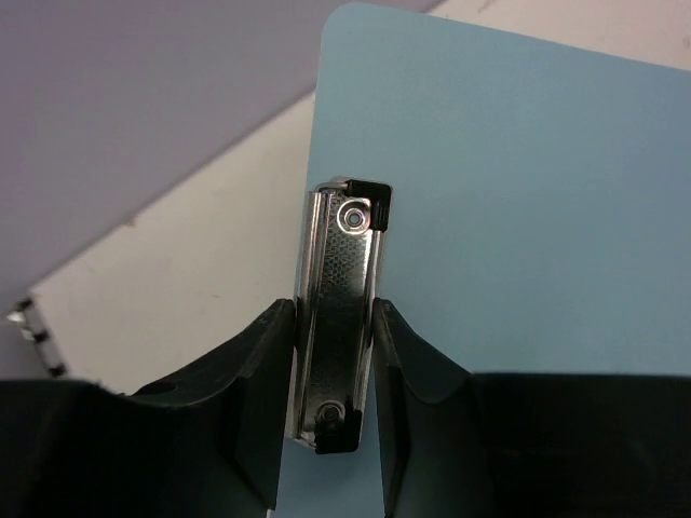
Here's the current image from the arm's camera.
### What depth would a depth sensor at the camera report for the spot at (x=308, y=356)? [centimeters] Roughly is fine. Return JSON.
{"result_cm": 14}

### How far does the camera sit from the blue board @ (x=518, y=216)? [centimeters] Roughly is fine. Return JSON.
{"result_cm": 16}

### Could you tell me how far apart the spot at (x=332, y=193) and the blue board @ (x=518, y=216) really are? [centimeters] Roughly is fine. Return JSON.
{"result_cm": 7}

### depth check: the spot at (x=130, y=133) beyond the spot at (x=300, y=327)? Return JSON.
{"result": true}

### Which one is less deep in the scene, the spot at (x=628, y=281) or the spot at (x=89, y=280)? Return JSON.
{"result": "spot at (x=628, y=281)"}

### Work out how far the spot at (x=332, y=193) is from the camera's viewpoint. [centimeters] Roughly is fine. Return JSON.
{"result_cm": 14}

### Say the depth of the spot at (x=619, y=162). [centimeters] Roughly is fine. Return JSON.
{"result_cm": 16}

